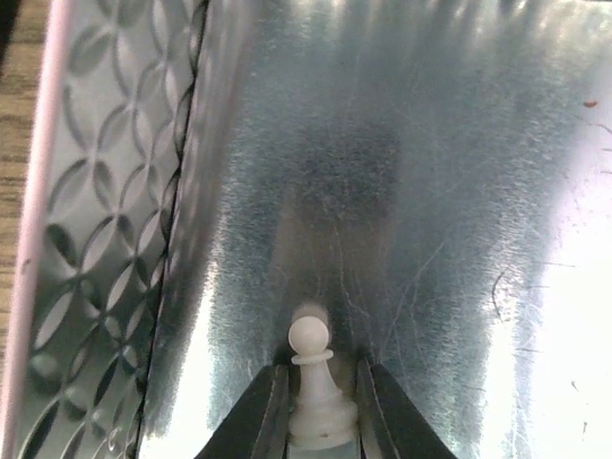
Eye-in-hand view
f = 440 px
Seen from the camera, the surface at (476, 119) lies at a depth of 3.5 inches.
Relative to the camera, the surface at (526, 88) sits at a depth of 3.5 inches.
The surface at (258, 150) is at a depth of 3.6 inches.
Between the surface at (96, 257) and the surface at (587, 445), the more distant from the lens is the surface at (587, 445).
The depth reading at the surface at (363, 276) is 3.7 inches.
